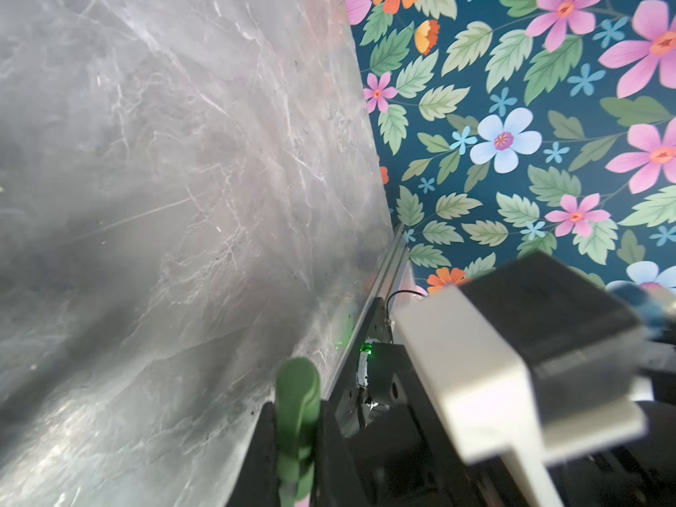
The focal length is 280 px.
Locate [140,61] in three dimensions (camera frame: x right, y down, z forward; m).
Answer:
(-0.102, -0.093, 0.135)

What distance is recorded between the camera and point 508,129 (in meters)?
0.475

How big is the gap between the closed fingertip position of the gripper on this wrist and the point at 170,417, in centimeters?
8.8

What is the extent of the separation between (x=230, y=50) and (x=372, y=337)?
313 millimetres

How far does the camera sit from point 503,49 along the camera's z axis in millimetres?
437

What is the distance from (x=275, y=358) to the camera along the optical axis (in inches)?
8.39

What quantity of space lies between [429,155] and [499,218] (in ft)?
0.516

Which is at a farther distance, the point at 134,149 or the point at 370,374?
the point at 370,374

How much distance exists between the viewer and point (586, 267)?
1.716 ft

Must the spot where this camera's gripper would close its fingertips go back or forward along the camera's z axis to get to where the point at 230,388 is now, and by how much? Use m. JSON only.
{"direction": "forward", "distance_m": 0.079}

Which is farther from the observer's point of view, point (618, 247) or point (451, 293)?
point (618, 247)

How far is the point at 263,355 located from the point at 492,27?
50.3cm

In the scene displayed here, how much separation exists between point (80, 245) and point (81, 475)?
8.7cm

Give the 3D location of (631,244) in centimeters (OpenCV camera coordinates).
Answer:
(43.0, -1.2, 48.9)

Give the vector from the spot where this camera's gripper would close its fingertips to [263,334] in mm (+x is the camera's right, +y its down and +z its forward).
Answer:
(-42, 4, 110)

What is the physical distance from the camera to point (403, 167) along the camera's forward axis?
0.551 meters

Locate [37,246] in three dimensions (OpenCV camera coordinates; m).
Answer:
(-0.114, -0.003, 0.093)

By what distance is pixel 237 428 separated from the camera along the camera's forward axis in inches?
6.86

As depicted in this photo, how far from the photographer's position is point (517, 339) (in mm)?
74

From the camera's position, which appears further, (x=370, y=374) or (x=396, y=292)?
(x=396, y=292)

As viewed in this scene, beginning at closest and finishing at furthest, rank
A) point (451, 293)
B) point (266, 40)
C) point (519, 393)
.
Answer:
point (519, 393), point (451, 293), point (266, 40)

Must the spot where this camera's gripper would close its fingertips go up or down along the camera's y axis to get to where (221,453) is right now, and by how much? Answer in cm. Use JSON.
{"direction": "down", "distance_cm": 6.1}

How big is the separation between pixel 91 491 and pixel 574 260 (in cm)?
64.6

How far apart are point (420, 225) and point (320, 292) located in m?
0.362

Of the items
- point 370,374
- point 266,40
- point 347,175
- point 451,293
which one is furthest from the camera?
point 347,175

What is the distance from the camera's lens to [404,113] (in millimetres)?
510

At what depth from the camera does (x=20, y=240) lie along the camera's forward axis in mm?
89
